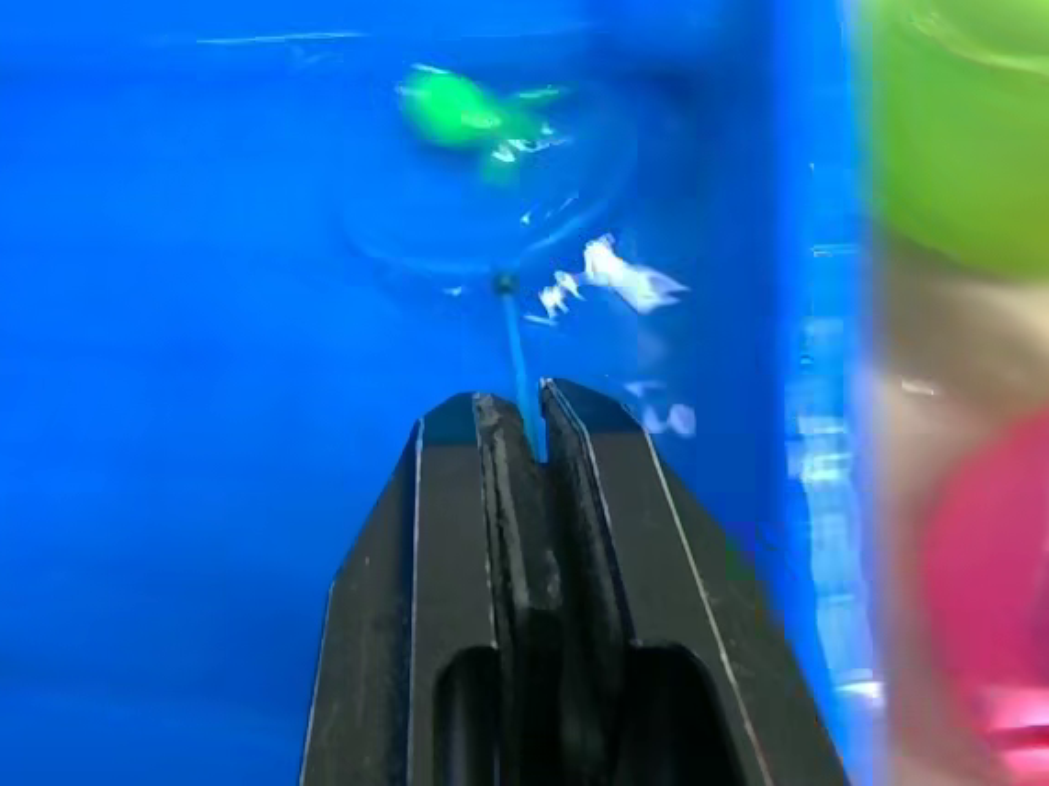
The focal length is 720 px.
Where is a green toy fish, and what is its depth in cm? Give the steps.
Position in the image: (451, 111)
Edges: (406, 116), (562, 141)
Apparent size = √((562 − 406)² + (141 − 116)²) = 158 px
Physical size ≈ 4.0 cm
Depth = focal length × physical size / apparent size = 720 × 4.0 / 158 = 18.2 cm
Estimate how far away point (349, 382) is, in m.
0.171
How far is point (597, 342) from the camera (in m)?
0.159
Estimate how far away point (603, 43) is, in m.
0.174
